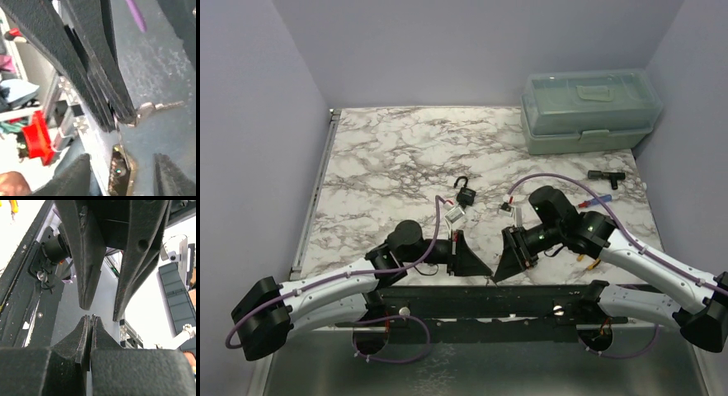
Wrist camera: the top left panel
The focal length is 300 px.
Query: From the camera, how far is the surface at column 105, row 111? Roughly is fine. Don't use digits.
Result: One hundred thirty-one millimetres.
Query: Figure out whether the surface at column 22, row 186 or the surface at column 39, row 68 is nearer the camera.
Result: The surface at column 22, row 186.
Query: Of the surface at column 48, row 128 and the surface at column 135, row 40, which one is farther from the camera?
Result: The surface at column 48, row 128.
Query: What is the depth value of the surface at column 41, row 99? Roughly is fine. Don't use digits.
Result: Two thousand ninety-one millimetres.
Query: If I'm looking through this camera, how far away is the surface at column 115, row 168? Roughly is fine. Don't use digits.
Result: Six hundred five millimetres.
